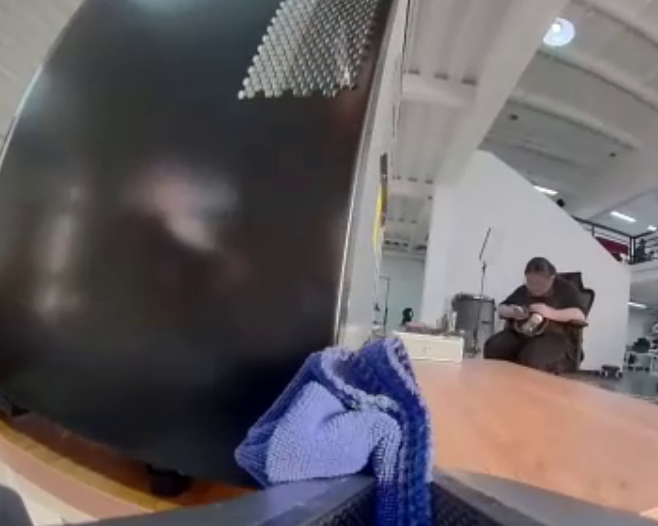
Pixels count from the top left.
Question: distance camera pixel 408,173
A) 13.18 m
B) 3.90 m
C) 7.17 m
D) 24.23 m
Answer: B

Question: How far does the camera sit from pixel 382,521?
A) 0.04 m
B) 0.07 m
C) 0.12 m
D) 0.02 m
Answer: B

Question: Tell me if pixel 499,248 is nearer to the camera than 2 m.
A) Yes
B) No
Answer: B

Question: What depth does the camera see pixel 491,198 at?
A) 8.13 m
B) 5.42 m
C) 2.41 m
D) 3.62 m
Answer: D

